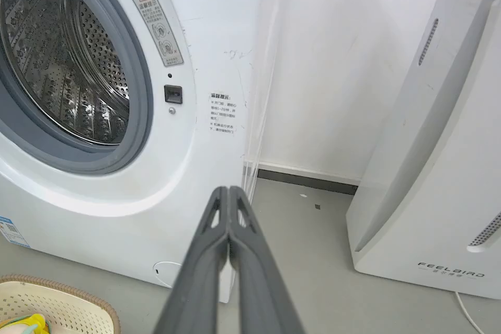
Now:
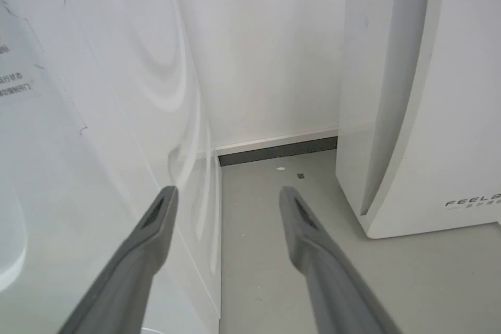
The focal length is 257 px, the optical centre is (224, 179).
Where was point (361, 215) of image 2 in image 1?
[355, 251]
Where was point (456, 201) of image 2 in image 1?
[426, 264]
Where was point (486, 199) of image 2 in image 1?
[449, 270]
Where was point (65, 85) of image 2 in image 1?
[246, 136]
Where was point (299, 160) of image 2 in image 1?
[320, 194]
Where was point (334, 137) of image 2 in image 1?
[355, 186]
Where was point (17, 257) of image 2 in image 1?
[144, 199]
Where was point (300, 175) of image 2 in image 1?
[317, 206]
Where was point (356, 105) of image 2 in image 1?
[379, 172]
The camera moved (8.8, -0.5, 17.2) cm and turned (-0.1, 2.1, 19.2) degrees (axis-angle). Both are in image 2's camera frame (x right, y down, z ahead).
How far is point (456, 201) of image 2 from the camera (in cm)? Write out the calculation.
In image 1: (426, 264)
Lens distortion: too large to triangulate
Depth ≈ 42.9 cm
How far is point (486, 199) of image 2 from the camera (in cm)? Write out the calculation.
In image 1: (449, 270)
Lens distortion: too large to triangulate
Depth ≈ 42.8 cm
